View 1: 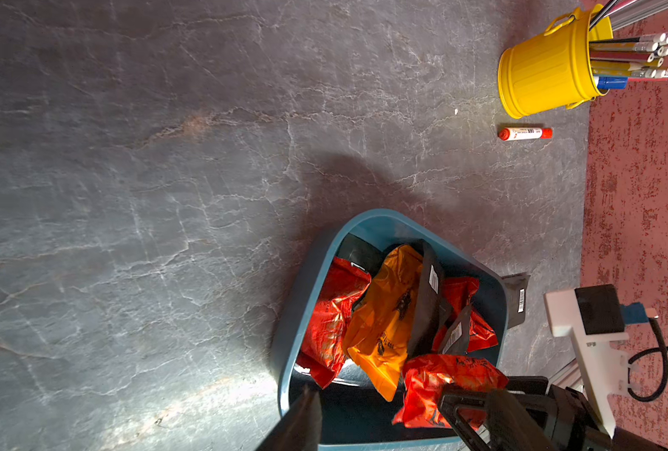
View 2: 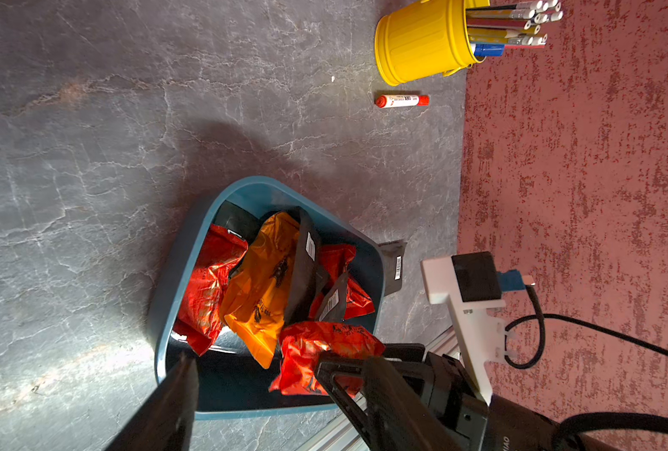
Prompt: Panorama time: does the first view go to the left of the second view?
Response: Yes.

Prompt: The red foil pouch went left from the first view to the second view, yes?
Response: Yes.

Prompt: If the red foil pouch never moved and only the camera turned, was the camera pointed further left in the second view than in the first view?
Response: No.

